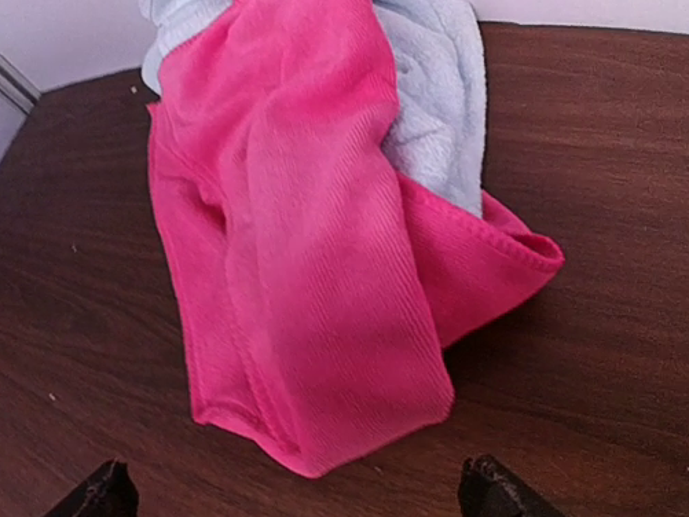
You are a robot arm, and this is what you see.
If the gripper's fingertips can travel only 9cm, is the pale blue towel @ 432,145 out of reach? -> Yes.
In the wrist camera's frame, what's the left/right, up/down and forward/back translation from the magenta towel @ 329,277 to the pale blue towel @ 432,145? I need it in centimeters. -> right: 4; up: 5; forward: 3
